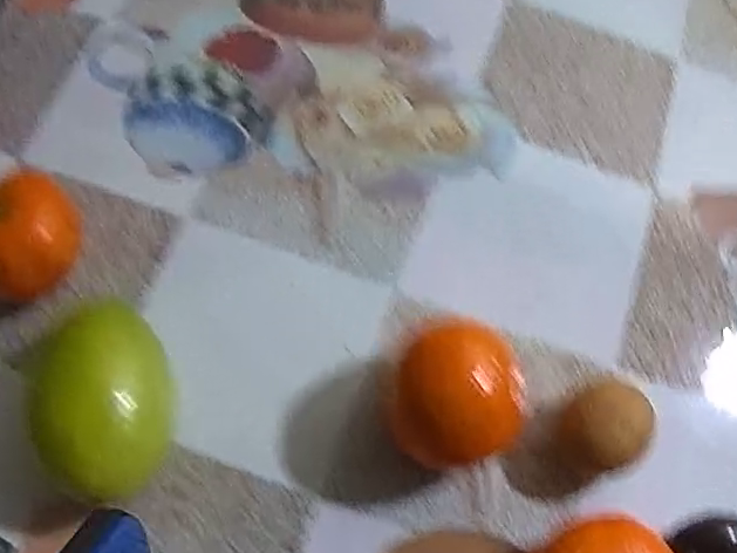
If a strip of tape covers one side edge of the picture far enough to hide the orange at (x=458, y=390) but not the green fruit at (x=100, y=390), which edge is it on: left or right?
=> Right
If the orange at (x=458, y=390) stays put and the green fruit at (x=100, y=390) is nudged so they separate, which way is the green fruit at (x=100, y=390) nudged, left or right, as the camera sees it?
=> Left
